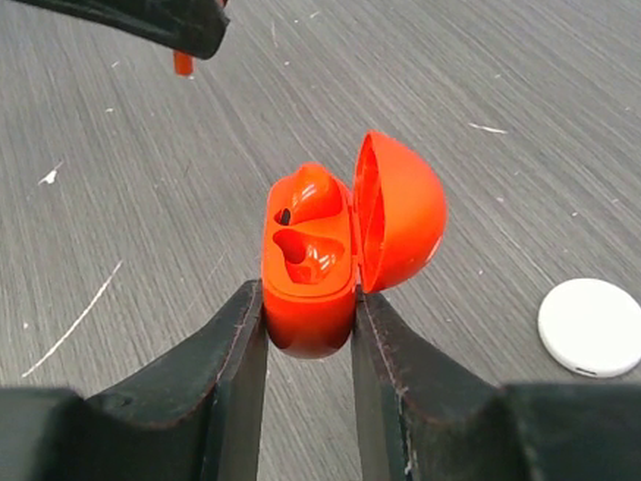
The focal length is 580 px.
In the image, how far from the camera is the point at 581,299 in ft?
0.921

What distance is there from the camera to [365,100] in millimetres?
403

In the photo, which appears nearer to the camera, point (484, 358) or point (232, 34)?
point (484, 358)

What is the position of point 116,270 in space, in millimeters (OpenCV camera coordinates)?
(-117, 17, 331)

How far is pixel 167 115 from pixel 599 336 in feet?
1.010

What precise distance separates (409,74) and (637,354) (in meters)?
0.245

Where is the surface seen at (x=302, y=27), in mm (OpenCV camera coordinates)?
(-14, -173, 462)

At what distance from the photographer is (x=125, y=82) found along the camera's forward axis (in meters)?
0.435

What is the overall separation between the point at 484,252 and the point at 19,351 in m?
0.256

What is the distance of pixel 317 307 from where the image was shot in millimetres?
116

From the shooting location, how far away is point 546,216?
33.2 cm

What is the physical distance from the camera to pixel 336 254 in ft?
0.413

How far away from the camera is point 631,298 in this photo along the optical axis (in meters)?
0.277

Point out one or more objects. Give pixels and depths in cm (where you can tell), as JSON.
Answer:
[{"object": "open red charging case", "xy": [314, 261], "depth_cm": 12.5}, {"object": "earbud", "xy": [182, 62]}]

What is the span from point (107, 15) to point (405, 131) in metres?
0.259

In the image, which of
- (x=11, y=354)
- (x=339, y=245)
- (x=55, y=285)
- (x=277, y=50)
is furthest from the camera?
(x=277, y=50)

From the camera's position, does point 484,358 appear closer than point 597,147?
Yes

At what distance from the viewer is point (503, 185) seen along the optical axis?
13.67 inches
